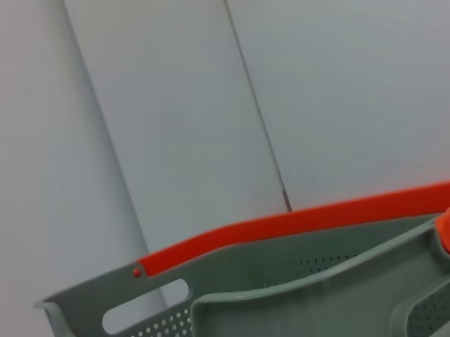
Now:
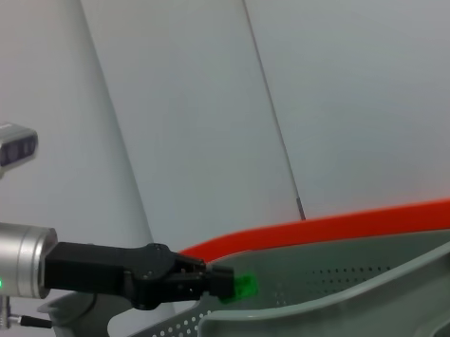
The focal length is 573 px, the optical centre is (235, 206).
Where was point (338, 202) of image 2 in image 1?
[322, 193]
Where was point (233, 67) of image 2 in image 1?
[216, 65]
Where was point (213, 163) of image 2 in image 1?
[200, 159]
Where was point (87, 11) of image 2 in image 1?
[72, 13]
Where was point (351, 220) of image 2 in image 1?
[335, 209]
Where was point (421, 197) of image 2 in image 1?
[400, 185]
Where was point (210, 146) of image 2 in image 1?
[197, 143]
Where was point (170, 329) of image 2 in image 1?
[163, 322]
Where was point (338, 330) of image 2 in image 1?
[322, 307]
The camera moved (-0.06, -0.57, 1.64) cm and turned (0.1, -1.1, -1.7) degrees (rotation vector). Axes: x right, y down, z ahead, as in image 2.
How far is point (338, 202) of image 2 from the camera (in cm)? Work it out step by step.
In image 1: (322, 193)
Lens distortion: small
With the camera's turn undone = (322, 193) rotated by (-0.1, 1.1, 1.7) degrees = (334, 197)
Shift in y = 197 − 202 = -5 px, too small to triangulate
Depth ≈ 54.7 cm
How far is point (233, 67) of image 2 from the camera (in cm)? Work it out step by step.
In image 1: (216, 65)
Lens distortion: small
With the camera's turn undone = (216, 65) rotated by (-0.1, 1.1, 1.7) degrees = (231, 66)
Shift in x = 231 − 233 = -2 px, too small to triangulate
Depth ≈ 61.3 cm
